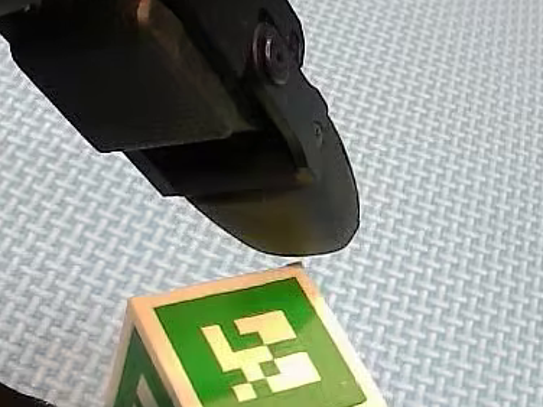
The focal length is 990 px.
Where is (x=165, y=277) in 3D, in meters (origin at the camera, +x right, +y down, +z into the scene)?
(-0.023, 0.016, 0.210)

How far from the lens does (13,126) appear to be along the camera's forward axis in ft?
0.771

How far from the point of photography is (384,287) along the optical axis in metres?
0.225

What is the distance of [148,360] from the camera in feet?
0.501

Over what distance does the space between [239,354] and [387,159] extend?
0.119 metres

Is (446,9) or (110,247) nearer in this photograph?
(110,247)

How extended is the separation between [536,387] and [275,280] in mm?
83

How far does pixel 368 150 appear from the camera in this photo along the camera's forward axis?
10.32 inches

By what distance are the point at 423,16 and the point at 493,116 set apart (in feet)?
0.176

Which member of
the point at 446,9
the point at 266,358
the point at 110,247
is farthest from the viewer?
the point at 446,9

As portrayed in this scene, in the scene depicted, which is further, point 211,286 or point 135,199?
point 135,199

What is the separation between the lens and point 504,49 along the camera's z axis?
1.072 feet

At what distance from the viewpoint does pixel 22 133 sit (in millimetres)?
233

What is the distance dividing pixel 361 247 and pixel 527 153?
7.9cm

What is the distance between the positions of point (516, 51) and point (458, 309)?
0.446 ft

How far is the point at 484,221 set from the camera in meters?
0.254

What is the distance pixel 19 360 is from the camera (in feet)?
0.606

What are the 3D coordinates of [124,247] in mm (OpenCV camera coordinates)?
(-32, 10, 214)

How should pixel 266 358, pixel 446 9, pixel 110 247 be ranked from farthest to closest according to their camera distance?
pixel 446 9
pixel 110 247
pixel 266 358

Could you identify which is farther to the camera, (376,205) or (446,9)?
(446,9)

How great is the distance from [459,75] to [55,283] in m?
0.159

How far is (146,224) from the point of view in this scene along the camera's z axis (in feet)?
0.724

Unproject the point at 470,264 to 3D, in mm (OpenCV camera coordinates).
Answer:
(50, 15, 239)
